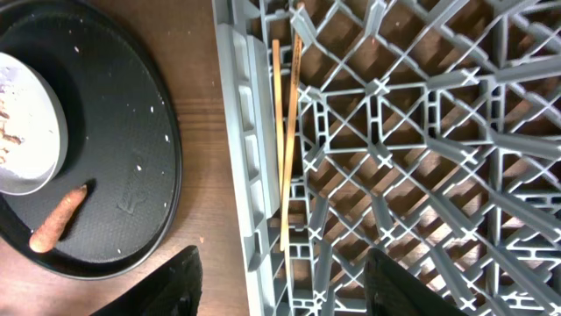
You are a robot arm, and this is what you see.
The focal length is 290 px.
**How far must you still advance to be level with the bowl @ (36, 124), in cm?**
about 29.0 centimeters

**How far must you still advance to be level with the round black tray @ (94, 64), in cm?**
about 28.8 centimeters

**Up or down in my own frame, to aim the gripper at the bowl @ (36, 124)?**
down

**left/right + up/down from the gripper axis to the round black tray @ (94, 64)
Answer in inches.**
9.0 inches to the left and 1.2 inches up

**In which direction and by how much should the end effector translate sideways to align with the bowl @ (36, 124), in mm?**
328 millimeters to the left

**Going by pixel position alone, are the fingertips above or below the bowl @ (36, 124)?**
below

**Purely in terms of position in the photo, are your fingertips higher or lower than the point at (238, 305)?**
higher

